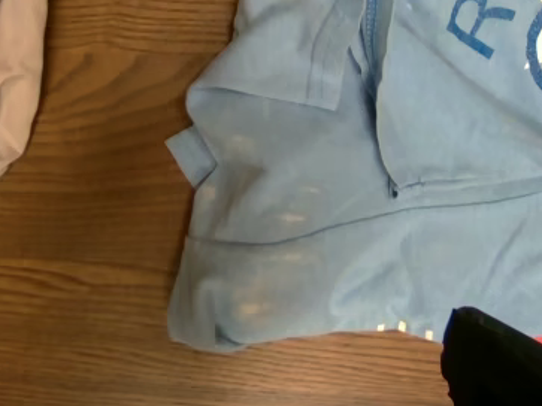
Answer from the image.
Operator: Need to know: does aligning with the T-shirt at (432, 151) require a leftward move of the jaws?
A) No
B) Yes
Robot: A
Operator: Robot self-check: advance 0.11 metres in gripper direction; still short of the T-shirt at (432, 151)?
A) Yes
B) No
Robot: A
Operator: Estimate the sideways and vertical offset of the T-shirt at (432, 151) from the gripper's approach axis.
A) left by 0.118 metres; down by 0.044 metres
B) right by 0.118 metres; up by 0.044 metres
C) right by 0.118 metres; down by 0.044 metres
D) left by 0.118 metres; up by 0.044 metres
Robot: C
